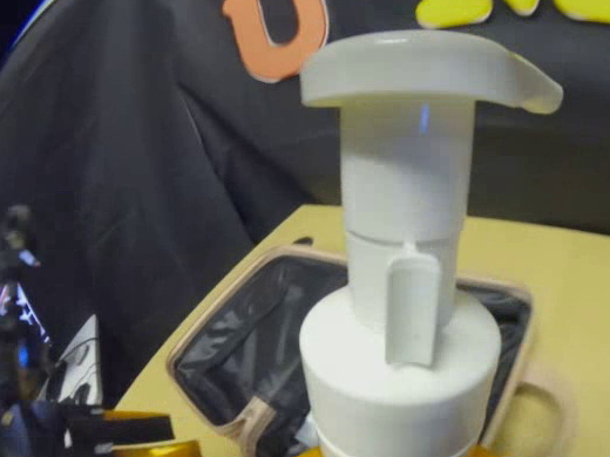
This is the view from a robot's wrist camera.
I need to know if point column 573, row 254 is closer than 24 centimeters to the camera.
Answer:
No
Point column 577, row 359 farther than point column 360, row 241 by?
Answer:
About 26.1 centimeters
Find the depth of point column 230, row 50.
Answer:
About 69.5 centimeters
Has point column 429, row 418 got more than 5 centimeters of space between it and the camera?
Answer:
Yes
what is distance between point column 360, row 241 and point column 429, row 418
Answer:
About 4.1 centimeters
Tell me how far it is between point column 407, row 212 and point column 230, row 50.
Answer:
About 77.5 centimeters
